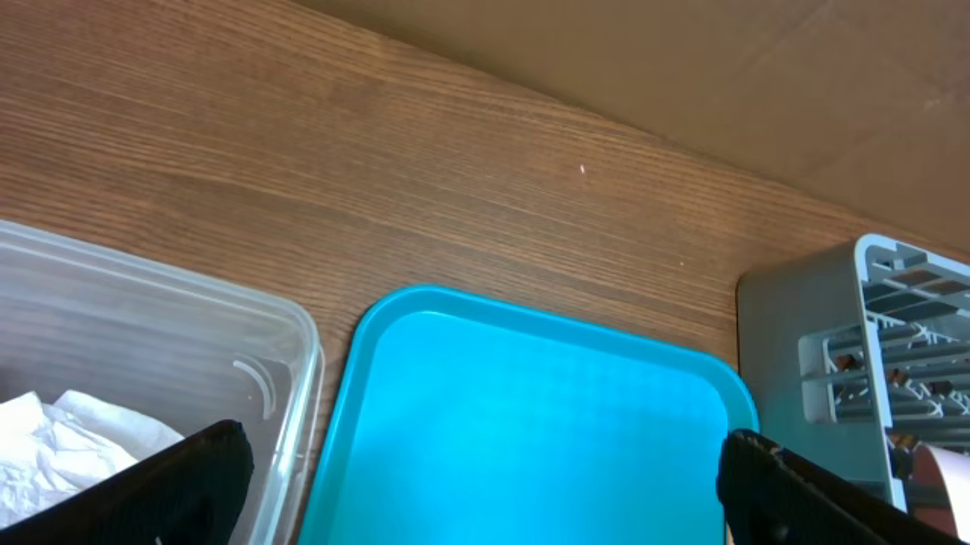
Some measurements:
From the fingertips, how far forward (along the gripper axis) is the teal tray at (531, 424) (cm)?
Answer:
approx. 18.3 cm
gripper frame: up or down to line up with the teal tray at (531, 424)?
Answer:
down
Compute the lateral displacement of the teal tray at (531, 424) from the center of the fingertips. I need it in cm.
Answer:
right 3.1 cm
